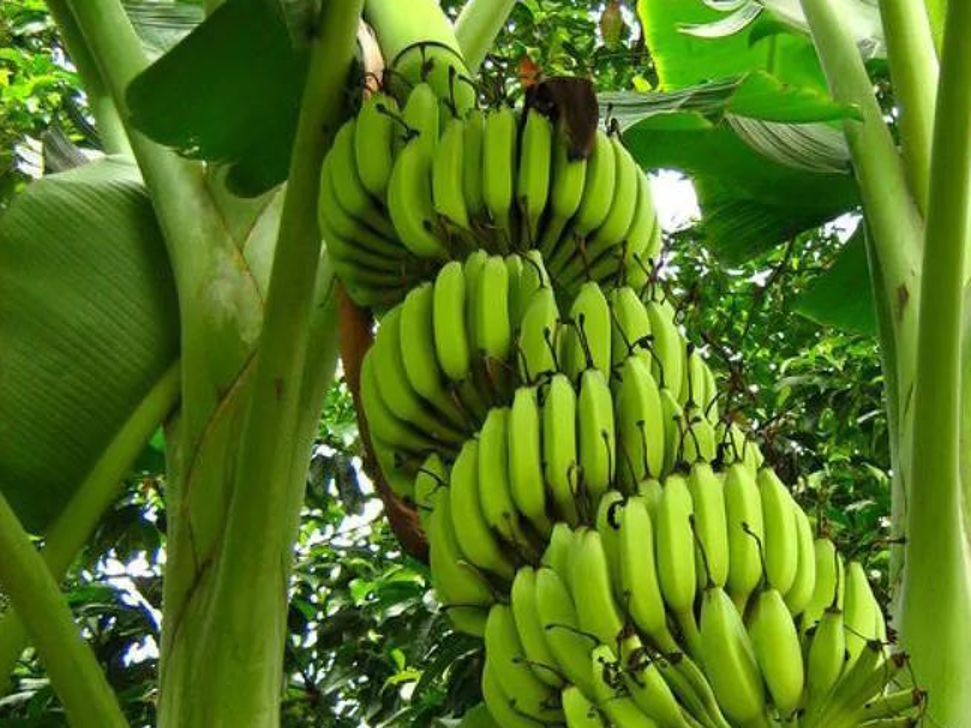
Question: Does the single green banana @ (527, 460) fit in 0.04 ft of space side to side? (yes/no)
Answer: no

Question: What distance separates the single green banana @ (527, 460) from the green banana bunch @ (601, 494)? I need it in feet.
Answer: about 0.2 ft

